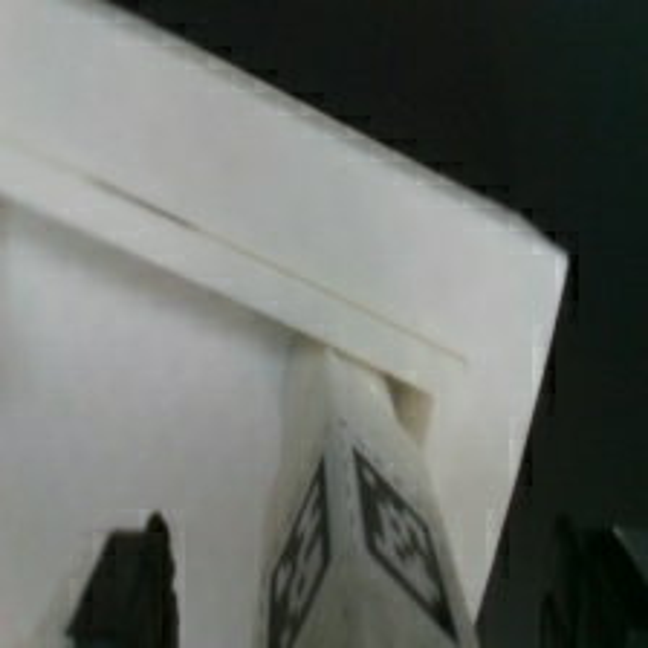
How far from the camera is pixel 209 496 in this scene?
0.486 feet

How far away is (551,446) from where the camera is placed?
155 millimetres

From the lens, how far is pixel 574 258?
0.144 metres

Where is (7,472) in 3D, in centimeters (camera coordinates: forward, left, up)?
(14.2, 10.0, -2.7)

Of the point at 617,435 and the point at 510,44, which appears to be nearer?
the point at 510,44

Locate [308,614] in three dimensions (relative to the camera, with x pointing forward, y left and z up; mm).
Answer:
(76, 3, -28)

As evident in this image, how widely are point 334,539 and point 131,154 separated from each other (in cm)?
6.6

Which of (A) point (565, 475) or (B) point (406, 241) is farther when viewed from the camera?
(A) point (565, 475)

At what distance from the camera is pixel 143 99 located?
0.328ft

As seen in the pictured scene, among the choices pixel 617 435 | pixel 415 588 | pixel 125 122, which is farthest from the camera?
pixel 617 435

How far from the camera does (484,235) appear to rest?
11.1cm

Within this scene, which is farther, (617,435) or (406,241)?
(617,435)

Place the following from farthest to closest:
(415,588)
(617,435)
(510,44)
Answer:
(617,435)
(510,44)
(415,588)

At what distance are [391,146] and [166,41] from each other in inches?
2.50

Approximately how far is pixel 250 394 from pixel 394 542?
7.0 cm

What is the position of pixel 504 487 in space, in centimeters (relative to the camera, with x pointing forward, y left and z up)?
(12.3, -4.7, -2.6)

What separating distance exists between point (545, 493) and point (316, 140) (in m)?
0.111

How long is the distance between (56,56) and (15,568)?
4.00 inches

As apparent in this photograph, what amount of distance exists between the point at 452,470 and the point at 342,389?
35mm

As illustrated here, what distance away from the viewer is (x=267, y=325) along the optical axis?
0.455 feet

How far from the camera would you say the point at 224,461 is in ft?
0.479

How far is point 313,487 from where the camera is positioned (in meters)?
0.092

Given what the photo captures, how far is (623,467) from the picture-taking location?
0.159m
